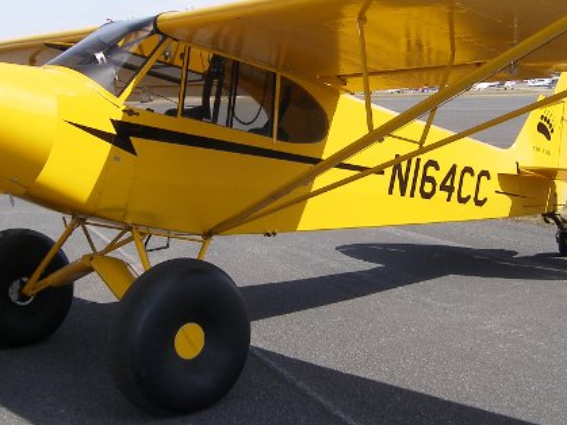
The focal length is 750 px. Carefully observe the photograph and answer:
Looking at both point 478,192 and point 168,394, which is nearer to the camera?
point 168,394

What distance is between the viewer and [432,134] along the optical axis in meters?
6.87

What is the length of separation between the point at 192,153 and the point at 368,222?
215cm

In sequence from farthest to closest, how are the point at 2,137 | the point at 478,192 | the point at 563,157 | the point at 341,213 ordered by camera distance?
the point at 563,157 > the point at 478,192 > the point at 341,213 > the point at 2,137

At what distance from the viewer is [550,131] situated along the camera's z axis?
8.82 meters

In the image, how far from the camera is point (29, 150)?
4177mm

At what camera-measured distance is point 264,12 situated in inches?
173

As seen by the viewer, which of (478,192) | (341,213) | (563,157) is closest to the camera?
(341,213)

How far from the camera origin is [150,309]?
165 inches

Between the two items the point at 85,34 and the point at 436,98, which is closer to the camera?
the point at 436,98

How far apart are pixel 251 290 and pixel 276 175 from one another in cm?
174

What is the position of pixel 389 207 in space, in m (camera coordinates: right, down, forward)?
(0.95, -0.05, 6.76)

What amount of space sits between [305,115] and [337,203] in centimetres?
88

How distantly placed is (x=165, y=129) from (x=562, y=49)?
2.85 meters

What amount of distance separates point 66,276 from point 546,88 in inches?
2989

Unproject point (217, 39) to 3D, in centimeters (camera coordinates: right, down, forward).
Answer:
(-45, -117, 500)

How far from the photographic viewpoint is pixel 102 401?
14.5 ft

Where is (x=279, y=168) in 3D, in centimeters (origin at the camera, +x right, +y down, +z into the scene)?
(-3, -33, 559)

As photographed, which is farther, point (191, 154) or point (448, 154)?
point (448, 154)

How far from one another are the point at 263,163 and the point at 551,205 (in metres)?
4.40

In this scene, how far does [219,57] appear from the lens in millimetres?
5226

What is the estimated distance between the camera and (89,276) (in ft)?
25.0

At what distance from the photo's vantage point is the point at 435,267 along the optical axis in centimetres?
795
